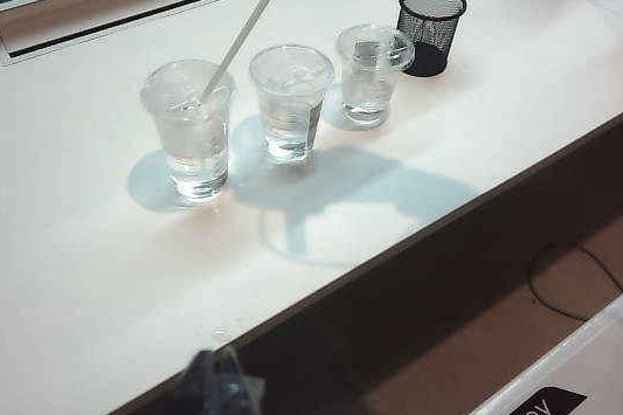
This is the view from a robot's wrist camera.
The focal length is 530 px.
Only counting the approach direction, the large cup @ (x=191, y=124) is forward of the fingertip plane by 16 inches.
To bring the tool in line with the large cup @ (x=191, y=124), nudge it left.
